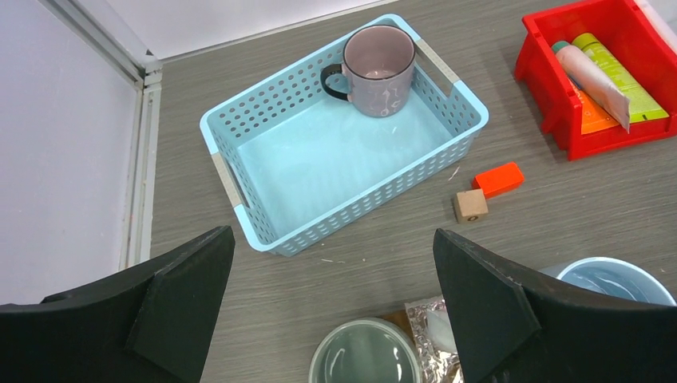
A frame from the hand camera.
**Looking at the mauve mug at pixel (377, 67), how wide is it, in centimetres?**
Approx. 9.6 centimetres.

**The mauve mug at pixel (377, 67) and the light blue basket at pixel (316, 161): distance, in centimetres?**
Approx. 15.6 centimetres.

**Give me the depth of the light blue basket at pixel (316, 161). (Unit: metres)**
Approx. 0.481 metres.

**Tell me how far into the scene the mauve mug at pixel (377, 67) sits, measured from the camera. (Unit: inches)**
Approx. 18.9 inches.

